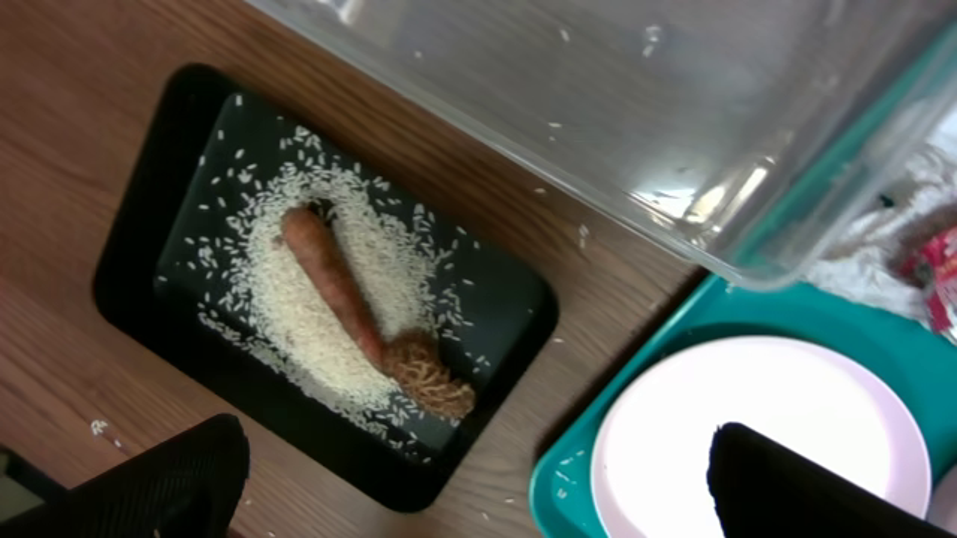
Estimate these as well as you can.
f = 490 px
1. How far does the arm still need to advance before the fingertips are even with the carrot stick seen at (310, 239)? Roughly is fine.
0.21 meters ahead.
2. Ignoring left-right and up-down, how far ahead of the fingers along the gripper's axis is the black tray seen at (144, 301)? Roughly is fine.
About 0.23 meters, forward only.
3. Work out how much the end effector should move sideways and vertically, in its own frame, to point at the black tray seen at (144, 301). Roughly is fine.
Aligning the claw with the black tray seen at (144, 301) in the gripper's own frame takes 0.24 meters to the left and 0.10 meters down.
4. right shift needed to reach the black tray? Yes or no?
No
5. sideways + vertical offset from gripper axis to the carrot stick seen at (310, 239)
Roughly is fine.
The in-plane displacement from the gripper axis to the carrot stick seen at (310, 239) amounts to 0.11 meters to the left and 0.04 meters down.
